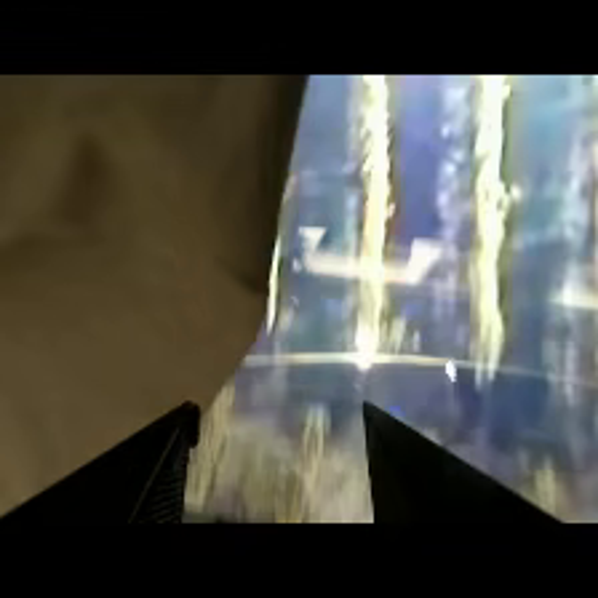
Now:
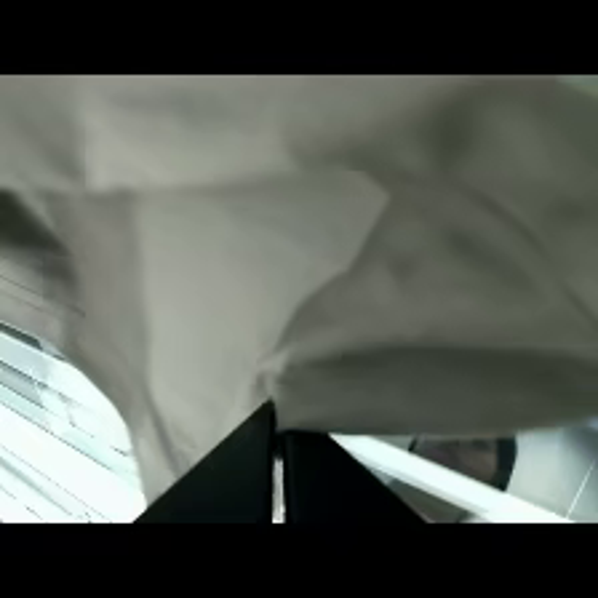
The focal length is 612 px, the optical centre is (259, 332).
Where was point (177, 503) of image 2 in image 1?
on the gripper
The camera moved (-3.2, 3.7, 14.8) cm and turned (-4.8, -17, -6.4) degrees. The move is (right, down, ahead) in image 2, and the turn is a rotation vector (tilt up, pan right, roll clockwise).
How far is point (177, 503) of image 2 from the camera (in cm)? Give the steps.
Same point in image 1: it moves with the camera, so can't triangulate
Depth by eye ≈ 10.9 cm
